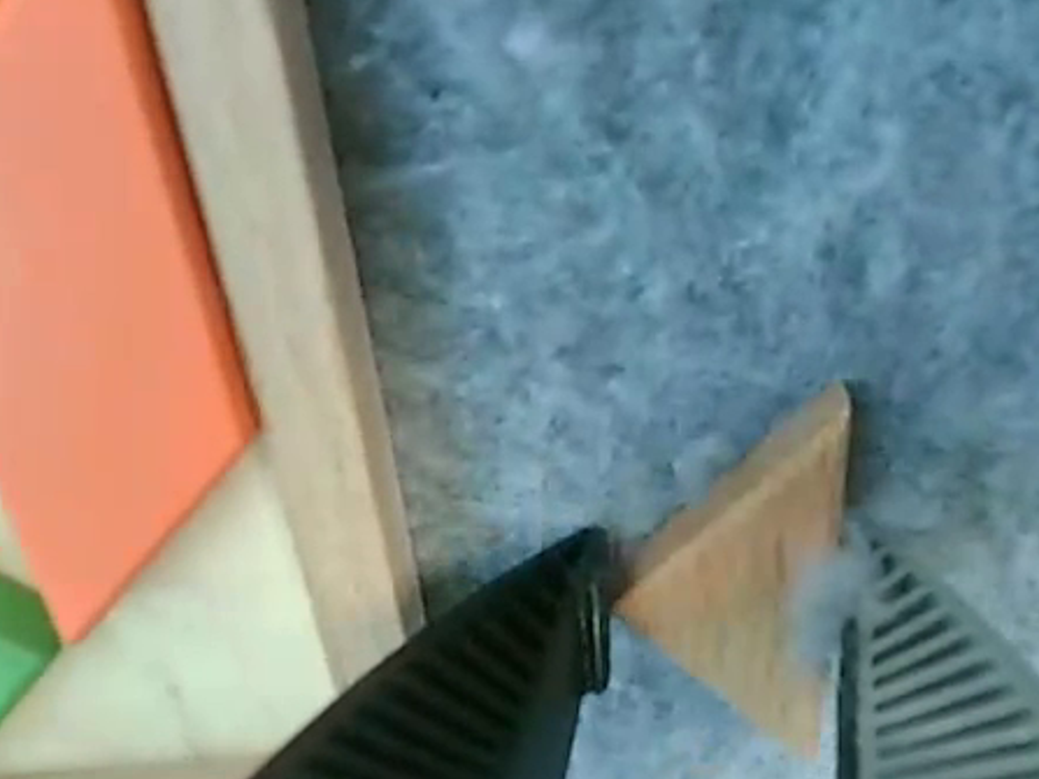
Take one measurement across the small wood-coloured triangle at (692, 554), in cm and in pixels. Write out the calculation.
Physical size ≈ 2.1 cm
Endpoints: (625, 547), (812, 567)
Size in pixels = √((812 - 625)² + (567 - 547)²) = 188 px
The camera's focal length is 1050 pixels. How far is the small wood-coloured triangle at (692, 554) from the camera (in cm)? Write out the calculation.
Depth = focal length × physical size / size in pixels = 1050 × 2.1 / 188 = 11.7 cm
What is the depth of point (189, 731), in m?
0.126
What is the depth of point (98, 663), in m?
0.120
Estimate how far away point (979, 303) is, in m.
0.103
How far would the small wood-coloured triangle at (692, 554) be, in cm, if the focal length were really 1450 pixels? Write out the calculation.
Depth = focal length × physical size / size in pixels = 1450 × 2.1 / 188 = 16.2 cm
